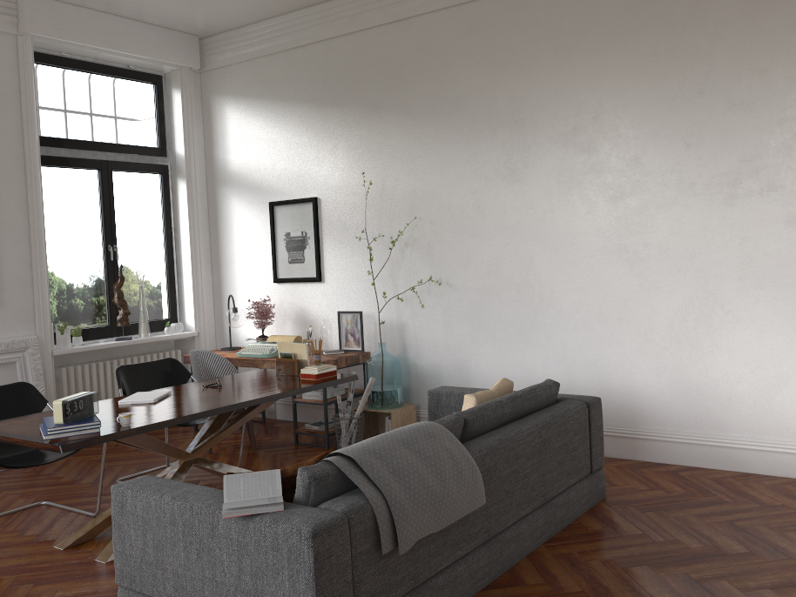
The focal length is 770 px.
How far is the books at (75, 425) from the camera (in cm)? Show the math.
Opposite edges: (44, 424), (100, 422)
Actual size ≈ 30.0 cm
Size in pixels = √((100 − 44)² + (424 − 422)²) = 56 px
Distance from the camera = focal length × actual size / size in pixels = 770 × 30.0 / 56 = 412.5 cm
